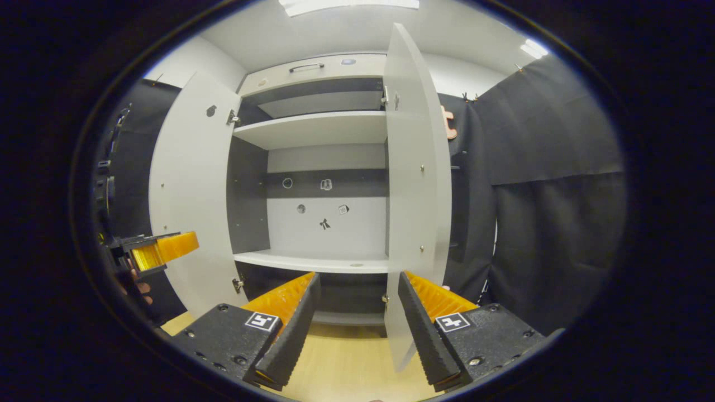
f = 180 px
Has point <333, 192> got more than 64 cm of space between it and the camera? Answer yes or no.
No.

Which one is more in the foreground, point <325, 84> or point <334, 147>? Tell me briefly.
The closer one is point <325, 84>.

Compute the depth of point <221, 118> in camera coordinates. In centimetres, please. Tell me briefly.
Somewhere near 19.3 cm.

